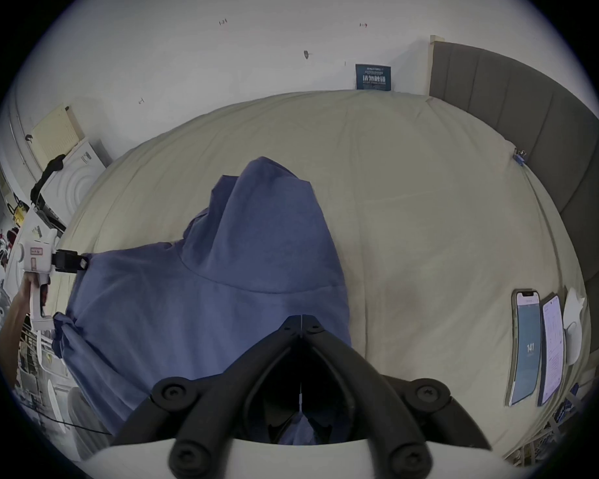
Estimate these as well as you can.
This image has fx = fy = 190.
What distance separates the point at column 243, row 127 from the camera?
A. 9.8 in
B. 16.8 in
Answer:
B
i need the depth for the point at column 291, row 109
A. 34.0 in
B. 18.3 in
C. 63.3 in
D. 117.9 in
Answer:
B
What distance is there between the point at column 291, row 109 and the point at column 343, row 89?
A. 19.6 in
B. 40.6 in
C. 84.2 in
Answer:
A
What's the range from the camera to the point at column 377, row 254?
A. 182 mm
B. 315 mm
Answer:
A
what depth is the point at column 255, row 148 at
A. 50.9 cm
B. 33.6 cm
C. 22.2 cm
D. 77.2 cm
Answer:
B
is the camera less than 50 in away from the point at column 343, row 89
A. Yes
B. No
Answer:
A
